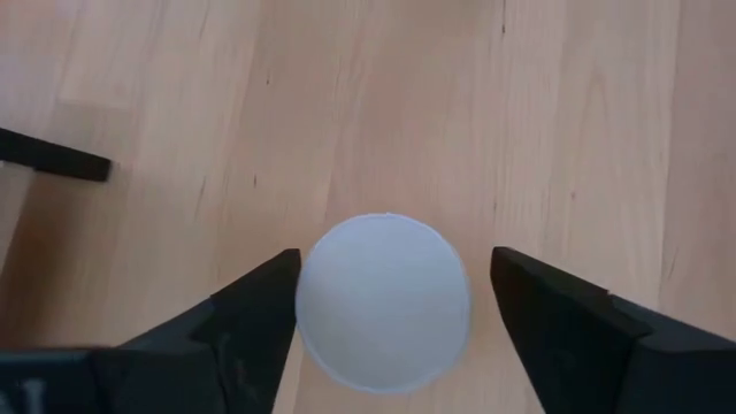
what is distance of the cap to the camera Roughly 9.1 centimetres.
How far must I translate sideways so my jaws align with the cap? Left: 0.7 centimetres.
